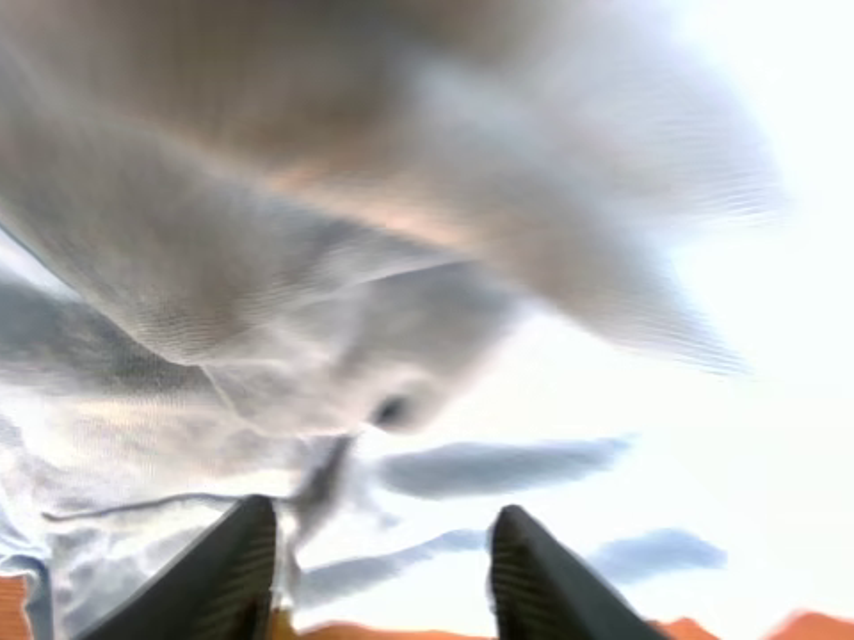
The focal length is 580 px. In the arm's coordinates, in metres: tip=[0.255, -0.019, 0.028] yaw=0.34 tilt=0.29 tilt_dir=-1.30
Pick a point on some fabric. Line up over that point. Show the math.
Fabric: at (68, 187)
Where the gripper would land: (388, 364)
Gap right in the picture ~ -0.054 m
Gap up in the picture ~ 0.039 m
Picture right, in the arm's axes = (cos(yaw), sin(yaw)) = (cos(0.34), sin(0.34)) = (0.943, 0.333)
Picture up, in the arm's axes = (-sin(yaw), cos(yaw)) = (-0.333, 0.943)
Move = gap right * picture right + gap up * picture up = -0.054 * (0.943, 0.333) + 0.039 * (-0.333, 0.943) = (-0.064, 0.019) m
Goal = tip + move = (0.255, -0.019) + (-0.064, 0.019) = (0.191, 0.000) m
Distance to move = sqrt((-0.064)**2 + 0.019**2) = 0.067 m
Lined up before moving (within 0.02 m)? 0.067 >= 0.02, so no
